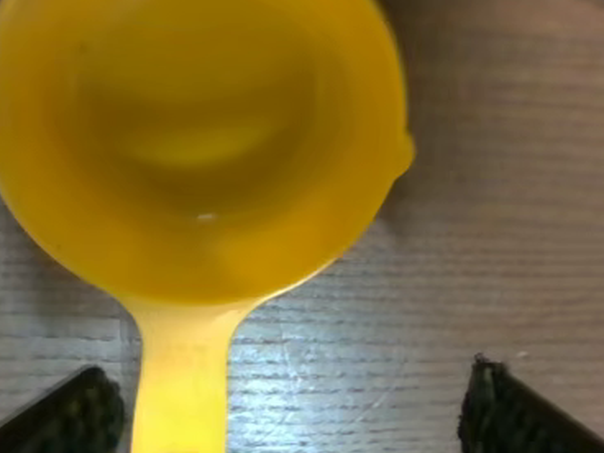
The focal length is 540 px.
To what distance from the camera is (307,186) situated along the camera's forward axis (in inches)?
4.04

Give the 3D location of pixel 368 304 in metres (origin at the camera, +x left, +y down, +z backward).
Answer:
(-0.016, 0.019, -0.133)

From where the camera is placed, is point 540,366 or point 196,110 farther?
point 540,366

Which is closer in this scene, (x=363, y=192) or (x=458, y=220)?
(x=363, y=192)

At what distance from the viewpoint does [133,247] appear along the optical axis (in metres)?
0.095

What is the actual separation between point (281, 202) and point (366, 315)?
0.149 ft

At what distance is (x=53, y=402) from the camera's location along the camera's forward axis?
0.251 ft

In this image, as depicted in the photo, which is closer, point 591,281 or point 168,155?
point 168,155

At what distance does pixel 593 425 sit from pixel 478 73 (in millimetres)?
112

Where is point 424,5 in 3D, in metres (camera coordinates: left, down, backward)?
(-0.026, -0.047, -0.113)

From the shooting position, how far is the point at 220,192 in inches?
4.17

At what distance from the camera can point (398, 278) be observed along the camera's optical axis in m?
0.132

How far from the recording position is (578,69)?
0.408 feet

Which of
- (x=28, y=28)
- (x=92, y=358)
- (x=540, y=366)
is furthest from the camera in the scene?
(x=540, y=366)

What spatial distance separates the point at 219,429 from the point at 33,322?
0.048 metres

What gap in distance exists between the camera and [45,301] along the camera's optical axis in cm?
11.8

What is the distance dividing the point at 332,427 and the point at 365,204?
0.245 ft

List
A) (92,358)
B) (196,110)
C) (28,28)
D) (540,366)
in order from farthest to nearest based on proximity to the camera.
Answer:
1. (540,366)
2. (92,358)
3. (196,110)
4. (28,28)

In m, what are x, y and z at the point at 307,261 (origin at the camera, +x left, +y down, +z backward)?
(-0.001, 0.006, -0.097)

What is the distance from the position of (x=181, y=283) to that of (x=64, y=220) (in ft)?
0.073

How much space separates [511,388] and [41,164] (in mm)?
84

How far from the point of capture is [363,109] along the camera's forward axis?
97 millimetres

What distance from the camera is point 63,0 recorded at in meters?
0.086
